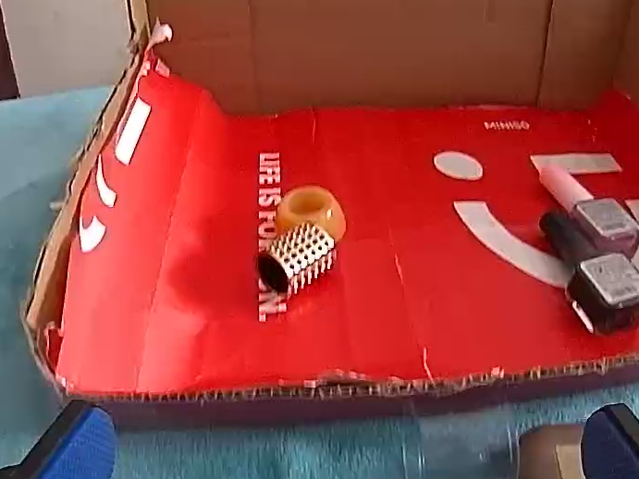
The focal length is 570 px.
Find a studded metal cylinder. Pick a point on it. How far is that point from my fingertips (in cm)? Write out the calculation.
Where the fingertips would meet: pixel (343, 395), depth ~ 13.1 cm
Studded metal cylinder: pixel (301, 253), depth ~ 25.5 cm
Ahead = object depth - fingertip depth = 25.5 - 13.1 = 12.4 cm
Right of the fingertips ~ -1.9 cm
Down from the fingertips ~ -3.2 cm
Distance = sqrt(ahead**2 + right**2 + down**2) = sqrt(12.4**2 + (-1.9)**2 + (-3.2)**2) = 12.9 cm
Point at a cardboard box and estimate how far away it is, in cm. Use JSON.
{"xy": [321, 19], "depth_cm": 36.3}
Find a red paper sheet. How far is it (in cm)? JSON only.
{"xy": [444, 283], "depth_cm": 27.2}
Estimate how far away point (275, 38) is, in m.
0.368
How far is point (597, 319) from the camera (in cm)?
24.6
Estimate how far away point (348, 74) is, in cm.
39.1
